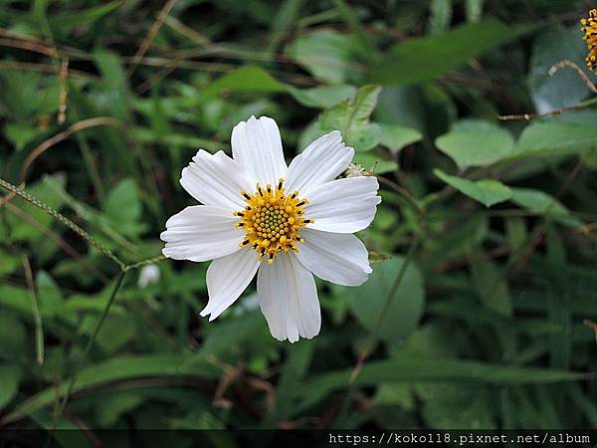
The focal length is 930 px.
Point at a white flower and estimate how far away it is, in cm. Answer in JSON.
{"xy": [275, 224], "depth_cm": 13.1}
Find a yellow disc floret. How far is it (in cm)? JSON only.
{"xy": [272, 220], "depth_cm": 13.1}
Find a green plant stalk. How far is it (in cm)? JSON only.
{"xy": [91, 341], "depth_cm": 14.4}
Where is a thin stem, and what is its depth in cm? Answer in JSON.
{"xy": [384, 310], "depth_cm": 15.0}
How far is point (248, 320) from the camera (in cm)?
17.3
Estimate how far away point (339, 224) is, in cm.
12.7
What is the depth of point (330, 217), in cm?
12.9
